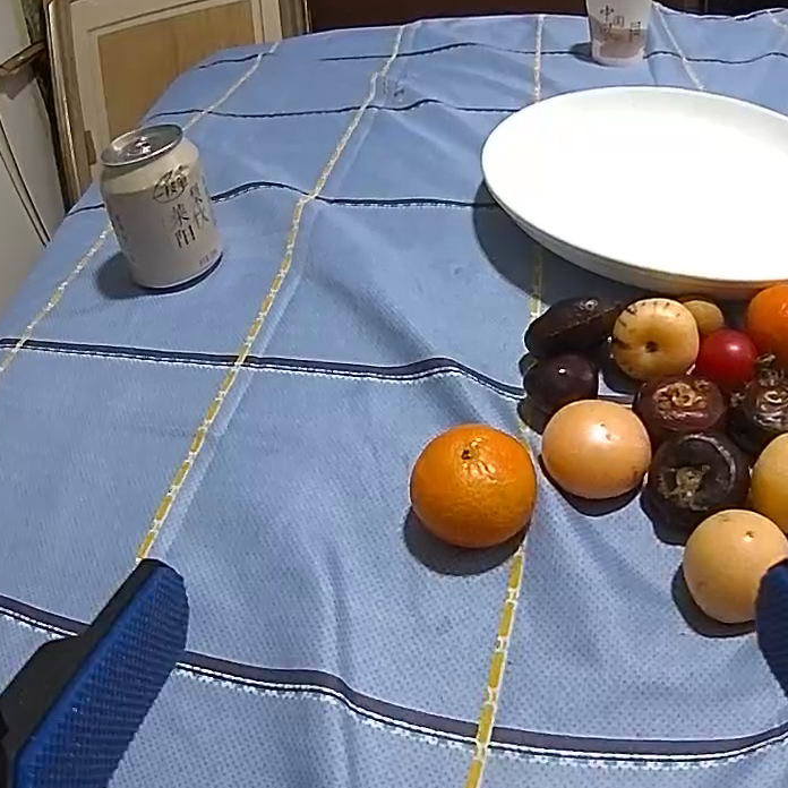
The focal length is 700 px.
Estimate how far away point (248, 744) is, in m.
0.20
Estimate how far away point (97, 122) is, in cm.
140.1
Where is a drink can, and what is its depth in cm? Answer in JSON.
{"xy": [159, 207], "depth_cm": 36.7}
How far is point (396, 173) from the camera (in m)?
0.48
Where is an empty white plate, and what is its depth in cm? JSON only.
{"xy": [682, 182], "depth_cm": 44.6}
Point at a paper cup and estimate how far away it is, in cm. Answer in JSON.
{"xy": [618, 19], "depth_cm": 59.9}
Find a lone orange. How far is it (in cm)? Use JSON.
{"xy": [474, 484], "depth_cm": 24.4}
